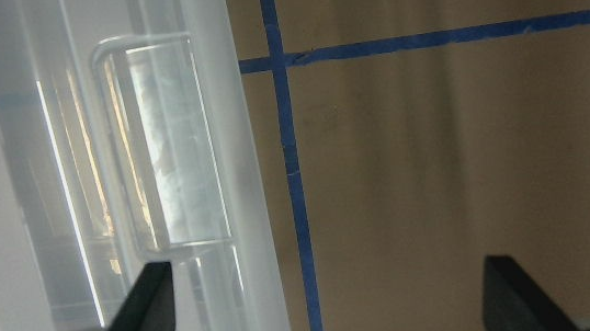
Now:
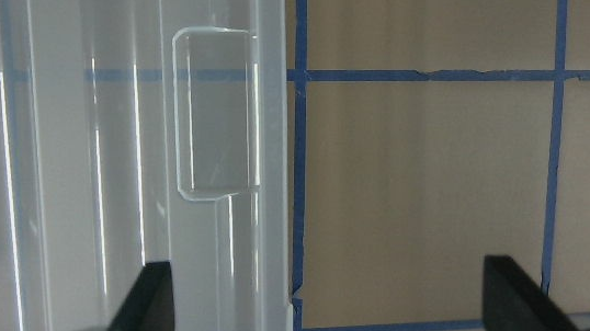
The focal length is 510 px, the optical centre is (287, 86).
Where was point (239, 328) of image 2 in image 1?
hidden
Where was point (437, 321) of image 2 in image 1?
out of view
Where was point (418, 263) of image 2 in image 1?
out of view
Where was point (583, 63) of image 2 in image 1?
out of view
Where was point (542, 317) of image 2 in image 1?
on the gripper
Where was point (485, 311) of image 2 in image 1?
on the gripper
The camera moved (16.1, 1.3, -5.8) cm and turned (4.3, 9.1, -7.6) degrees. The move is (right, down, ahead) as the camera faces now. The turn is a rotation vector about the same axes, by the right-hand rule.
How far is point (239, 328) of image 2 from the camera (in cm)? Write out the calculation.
Same point in image 1: hidden, so can't triangulate
Depth: about 46.5 cm
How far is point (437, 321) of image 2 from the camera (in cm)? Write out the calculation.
Same point in image 1: out of view, so can't triangulate
Depth: about 48.5 cm
